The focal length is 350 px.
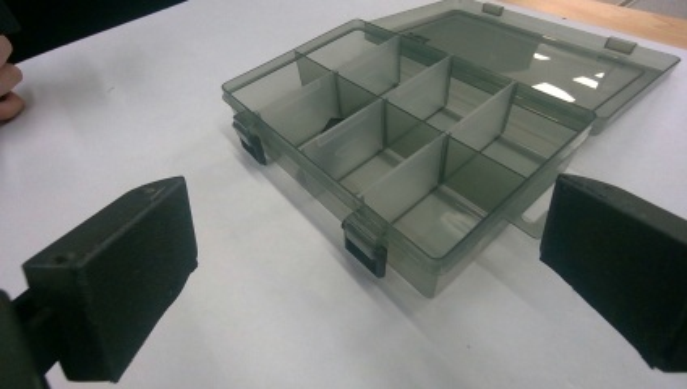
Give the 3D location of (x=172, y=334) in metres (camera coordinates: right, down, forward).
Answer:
(-0.086, 0.071, 0.177)

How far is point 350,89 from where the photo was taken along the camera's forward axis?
23.7cm

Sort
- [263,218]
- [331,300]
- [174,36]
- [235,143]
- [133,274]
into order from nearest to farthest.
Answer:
[133,274] < [331,300] < [263,218] < [235,143] < [174,36]

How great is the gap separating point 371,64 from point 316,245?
0.144 meters

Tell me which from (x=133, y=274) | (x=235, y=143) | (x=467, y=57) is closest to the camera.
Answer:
(x=133, y=274)

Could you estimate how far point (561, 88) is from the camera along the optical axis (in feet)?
0.875

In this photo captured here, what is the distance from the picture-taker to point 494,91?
0.228 meters

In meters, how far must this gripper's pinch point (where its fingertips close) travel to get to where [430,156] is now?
0.090

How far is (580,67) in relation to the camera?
0.914 ft

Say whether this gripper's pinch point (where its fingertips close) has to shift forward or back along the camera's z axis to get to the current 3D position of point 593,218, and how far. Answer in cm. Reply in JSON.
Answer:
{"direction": "back", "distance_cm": 3.8}

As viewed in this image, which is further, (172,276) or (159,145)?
(159,145)

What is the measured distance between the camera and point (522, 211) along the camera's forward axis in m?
0.189

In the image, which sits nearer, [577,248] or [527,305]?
[577,248]

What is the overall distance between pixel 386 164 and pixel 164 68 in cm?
27.2

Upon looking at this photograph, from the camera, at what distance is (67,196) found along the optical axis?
253mm

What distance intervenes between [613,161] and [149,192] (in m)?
0.251

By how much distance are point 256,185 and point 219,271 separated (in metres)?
0.064

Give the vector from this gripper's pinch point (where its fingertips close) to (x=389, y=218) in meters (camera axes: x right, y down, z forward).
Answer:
(0.017, 0.007, 0.086)

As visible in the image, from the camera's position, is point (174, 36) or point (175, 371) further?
point (174, 36)

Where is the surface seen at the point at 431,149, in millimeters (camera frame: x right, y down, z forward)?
(47, -23, 187)

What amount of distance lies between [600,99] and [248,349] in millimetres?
284

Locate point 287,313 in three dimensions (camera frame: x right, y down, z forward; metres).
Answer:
(-0.028, 0.060, 0.177)

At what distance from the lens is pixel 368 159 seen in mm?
239

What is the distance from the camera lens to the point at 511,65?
11.51 inches

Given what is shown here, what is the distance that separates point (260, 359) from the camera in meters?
0.164

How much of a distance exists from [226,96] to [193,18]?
0.895ft

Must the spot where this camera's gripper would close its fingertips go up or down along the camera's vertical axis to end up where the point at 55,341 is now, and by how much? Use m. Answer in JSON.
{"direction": "down", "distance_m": 0.017}
